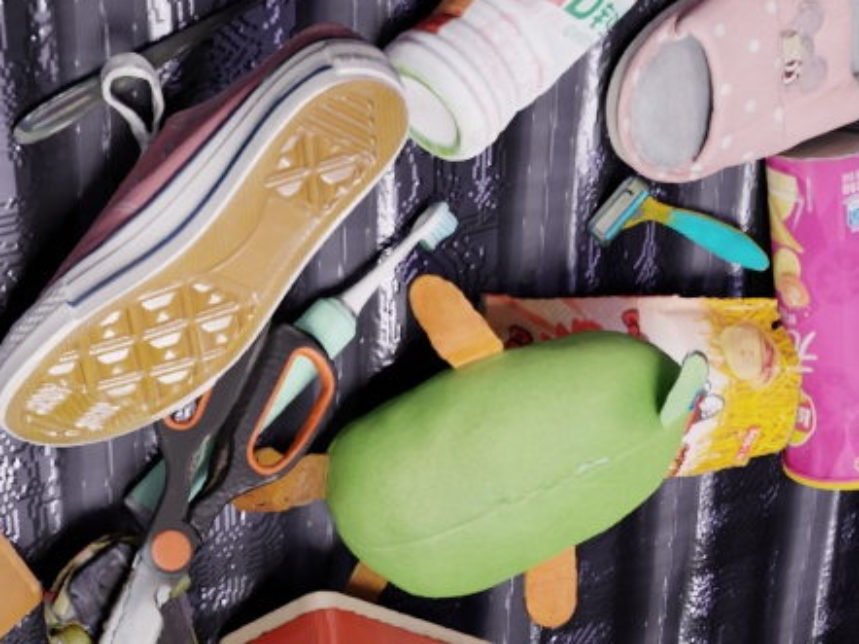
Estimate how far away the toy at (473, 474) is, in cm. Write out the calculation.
Endpoints: (239, 504), (707, 366)
True size ≈ 25.3 cm
Size in the image = √((707 - 239)² + (504 - 366)²) = 488 px
Focal length ≈ 1780 px
Depth = focal length · true size / size in the image = 1780 · 25.3 / 488 = 92.3 cm
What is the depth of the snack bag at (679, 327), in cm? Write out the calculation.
Endpoints: (504, 345), (794, 345)
True size ≈ 16.5 cm
Size in the image = 794 - 504 = 290 px
Depth = focal length · true size / size in the image = 1780 · 16.5 / 290 = 101.3 cm
